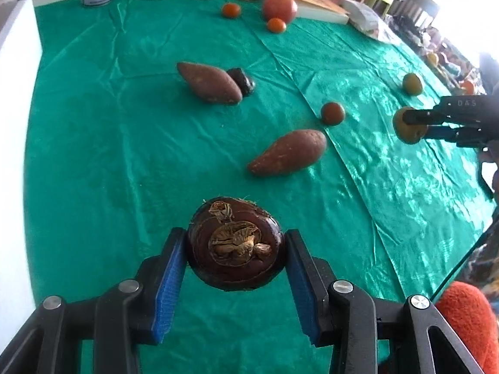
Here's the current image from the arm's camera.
Given a 2 centimetres finger opening, is the dark fruit located at (236, 240) narrow enough?
=> No
camera frame: the location of the dark fruit located at (236, 240) relative to the large red fruit located at (279, 6), as left/right, up/down, forward/back distances? (in centimetres)
=> Left 8.4 centimetres, down 33.1 centimetres and back 33.0 centimetres
Is the smaller sweet potato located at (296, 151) too wide for gripper fingers that max out at 6 centimetres?
=> No
Relative to the photo, should the dark fruit located at (236, 240) be pushed down or up so it arrives at the smaller sweet potato?
=> Up
To get to the smaller sweet potato, which way along the depth axis does the dark fruit located at (236, 240) move, closer to the camera or farther from it?
=> Farther
